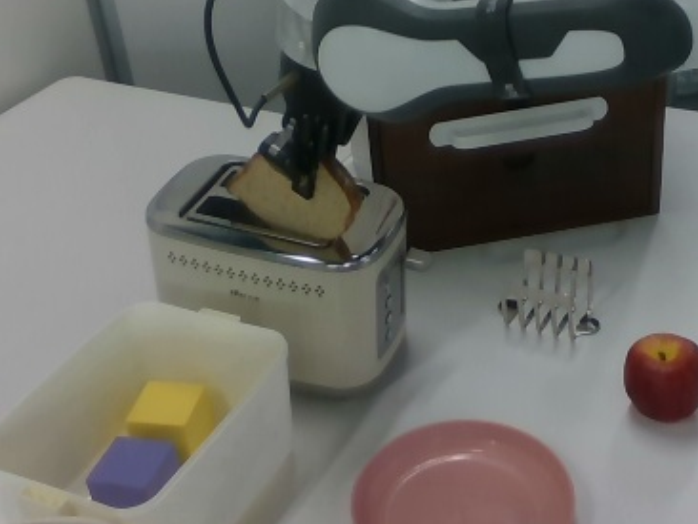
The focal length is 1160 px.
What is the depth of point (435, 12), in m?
0.73
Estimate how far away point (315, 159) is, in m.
1.01
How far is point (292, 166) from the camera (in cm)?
99.3
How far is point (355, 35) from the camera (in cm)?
74.7
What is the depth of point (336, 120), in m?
1.01
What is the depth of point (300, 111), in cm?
95.9
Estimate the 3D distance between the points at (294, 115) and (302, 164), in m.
0.07
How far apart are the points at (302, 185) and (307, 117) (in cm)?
9.8
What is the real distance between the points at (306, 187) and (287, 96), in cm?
12.2
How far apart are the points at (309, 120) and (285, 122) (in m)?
0.02
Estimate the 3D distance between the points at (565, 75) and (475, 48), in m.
0.06
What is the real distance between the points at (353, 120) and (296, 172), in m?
0.08
